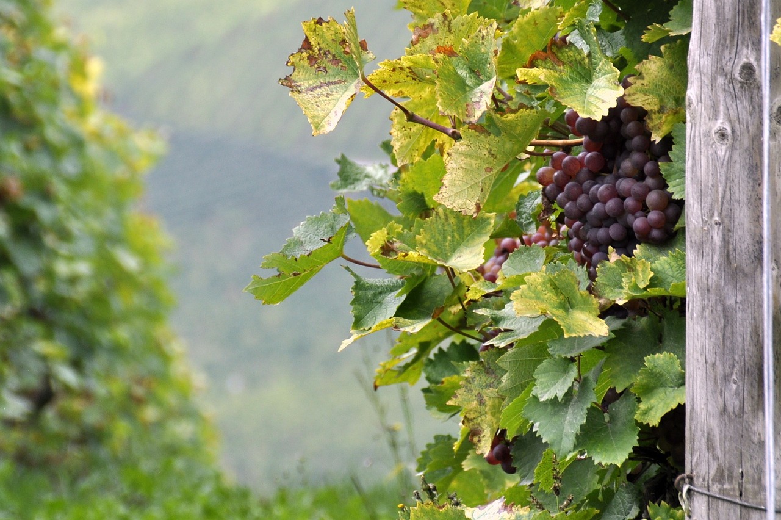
Where along the depth axis is pixel 349,41, counting from the camera in cm? Number only. 81.0
Kindly provide the distance between the grape stem @ 412,114 and the green grape leaf @ 326,70. Report lengths in cm. Number only. 6.8
Do you think pixel 346,179 or the grape stem @ 412,114 is closer to the camera? grape stem @ 412,114
From the camera, how far is pixel 484,412 in cm? Number only. 84.5
Estimate the camera's range to the green grape leaf @ 326,70. Report lengths in cm. Number only. 82.0
Based on this photo, what's the distance between pixel 561,426 and pixel 484,412 in cm? Number only. 9.3
Is pixel 561,426 less than 100 cm from the camera? yes
